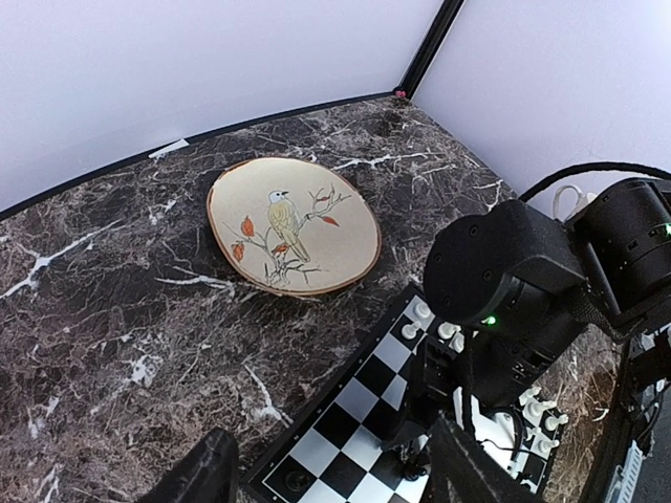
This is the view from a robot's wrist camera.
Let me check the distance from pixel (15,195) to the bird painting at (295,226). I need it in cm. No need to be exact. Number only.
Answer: 35
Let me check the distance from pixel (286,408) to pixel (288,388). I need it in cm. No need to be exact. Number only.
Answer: 2
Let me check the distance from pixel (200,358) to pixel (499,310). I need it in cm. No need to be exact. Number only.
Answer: 25
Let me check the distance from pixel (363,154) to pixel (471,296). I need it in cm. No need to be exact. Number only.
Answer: 43
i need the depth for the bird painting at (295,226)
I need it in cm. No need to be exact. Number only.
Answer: 41
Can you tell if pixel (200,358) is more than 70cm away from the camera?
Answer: no
